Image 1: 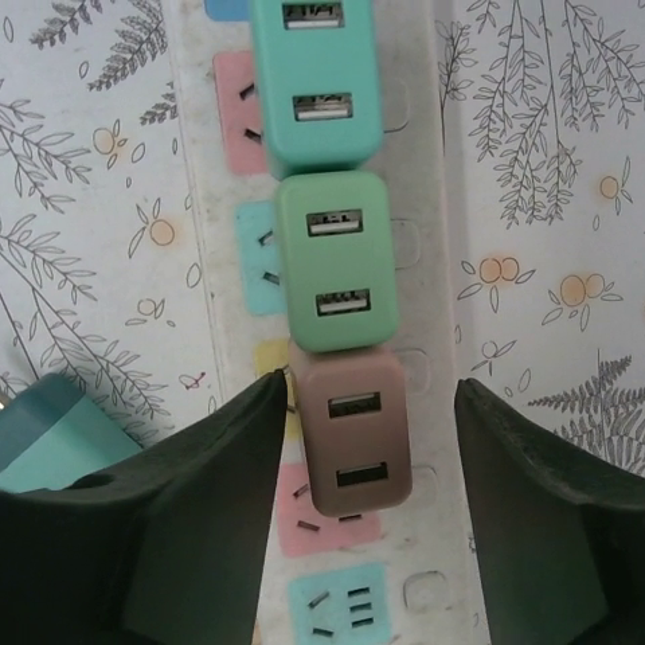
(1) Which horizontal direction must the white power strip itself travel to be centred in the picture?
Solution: Left.
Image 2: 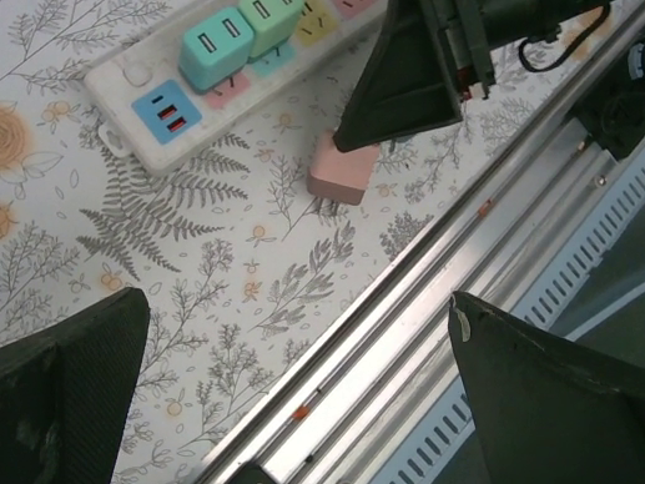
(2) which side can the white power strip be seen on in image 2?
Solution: Left.
